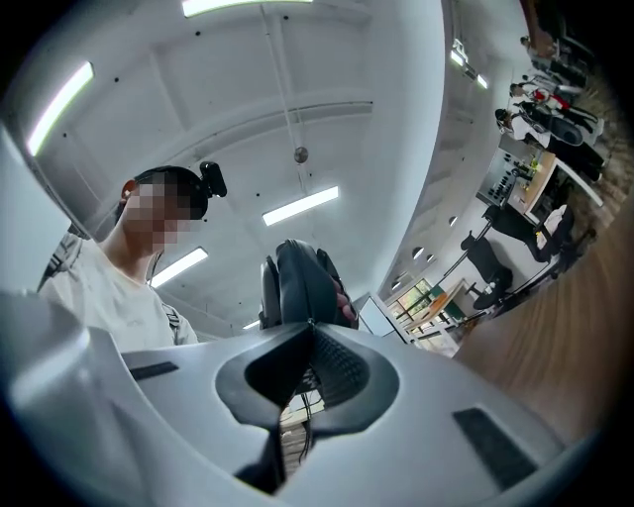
How much distance separates the camera from the spot at (x=194, y=303), in m?
3.44 metres
The spot at (x=224, y=152) — depth, in m?
1.71 metres
What's the camera's distance to the spot at (x=328, y=167), in m?
2.63 metres
What distance is the spot at (x=393, y=152) from the camera at, in m?
2.13 metres
How far does the spot at (x=352, y=257) lie from the point of view of this shot, in m?
5.51 metres
The spot at (x=313, y=222) and the spot at (x=362, y=149): which one is nearer to the camera?
the spot at (x=362, y=149)
How far is the spot at (x=362, y=149) located from the spot at (x=224, y=152), in m?
2.49 metres
